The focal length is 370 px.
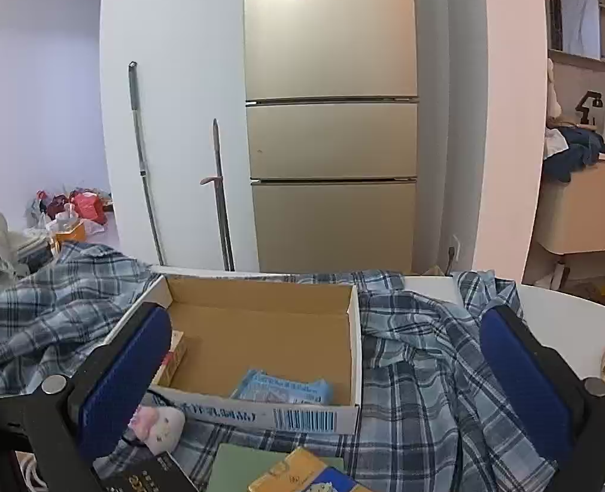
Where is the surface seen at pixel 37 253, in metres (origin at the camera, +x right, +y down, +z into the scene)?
(-0.480, 0.030, 0.543)

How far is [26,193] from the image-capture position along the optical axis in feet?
7.713

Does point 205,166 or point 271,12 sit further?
point 205,166

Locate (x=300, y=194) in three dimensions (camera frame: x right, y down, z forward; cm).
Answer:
(-0.6, -15.8, 113.5)

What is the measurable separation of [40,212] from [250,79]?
2400 mm

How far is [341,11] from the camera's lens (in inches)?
35.39

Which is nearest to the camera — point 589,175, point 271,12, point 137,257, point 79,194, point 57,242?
point 271,12

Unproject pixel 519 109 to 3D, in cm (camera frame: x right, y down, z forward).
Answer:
(72.3, -43.8, 100.9)

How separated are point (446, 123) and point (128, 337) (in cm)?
164.7

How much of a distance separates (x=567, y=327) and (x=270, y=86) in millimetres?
968

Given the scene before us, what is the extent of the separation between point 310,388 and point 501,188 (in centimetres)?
112.3

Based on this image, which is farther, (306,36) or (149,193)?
(149,193)

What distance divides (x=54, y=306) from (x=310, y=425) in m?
0.352

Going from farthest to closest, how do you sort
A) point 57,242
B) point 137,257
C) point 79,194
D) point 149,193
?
1. point 79,194
2. point 57,242
3. point 137,257
4. point 149,193

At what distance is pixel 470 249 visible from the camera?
1271mm

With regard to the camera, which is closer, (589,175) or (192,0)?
(589,175)

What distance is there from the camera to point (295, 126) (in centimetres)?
105.3

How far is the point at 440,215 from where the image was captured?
165.0 centimetres

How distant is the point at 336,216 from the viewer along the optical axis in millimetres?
1150

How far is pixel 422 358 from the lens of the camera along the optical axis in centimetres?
34.9

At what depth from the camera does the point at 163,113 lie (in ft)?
5.169

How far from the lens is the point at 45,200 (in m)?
2.483

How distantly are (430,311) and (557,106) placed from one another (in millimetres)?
1108
